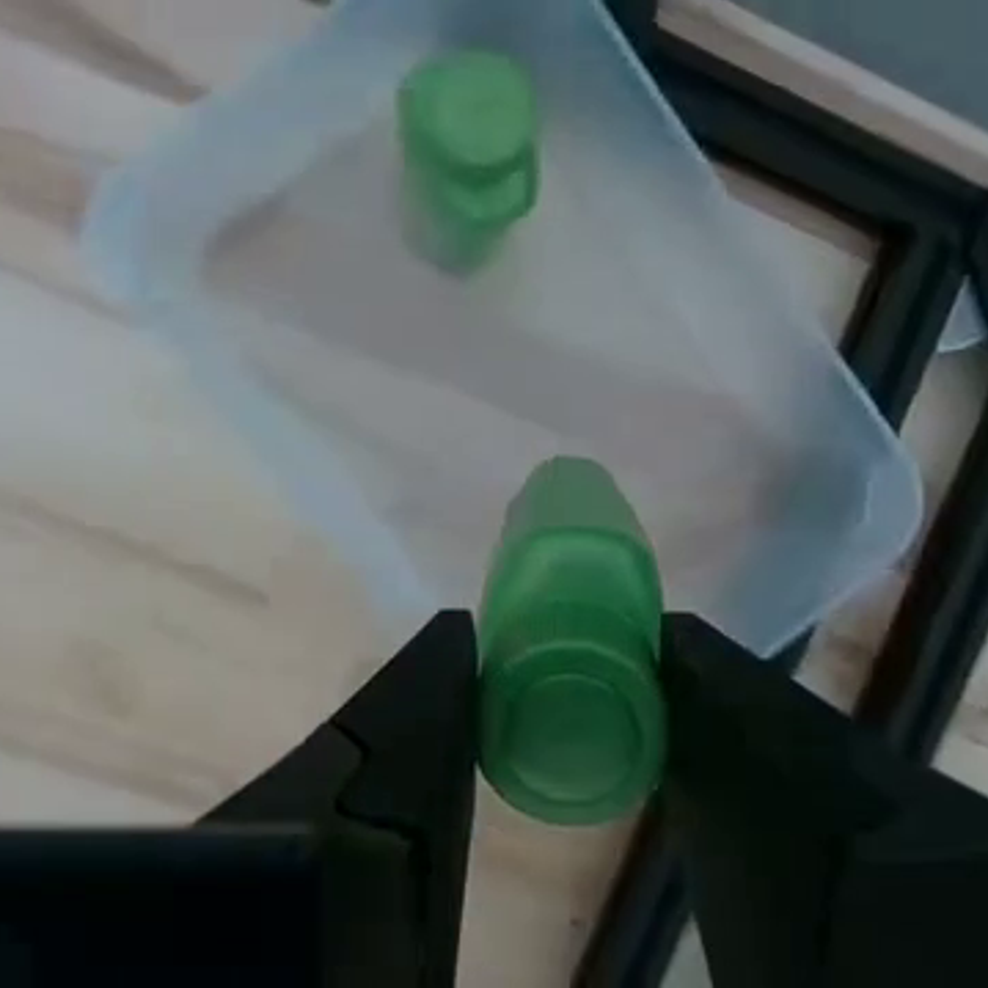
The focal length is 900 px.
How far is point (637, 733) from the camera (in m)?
0.091
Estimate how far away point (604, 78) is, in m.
0.220
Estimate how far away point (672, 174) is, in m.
0.228
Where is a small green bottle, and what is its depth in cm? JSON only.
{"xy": [571, 598], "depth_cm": 9.7}
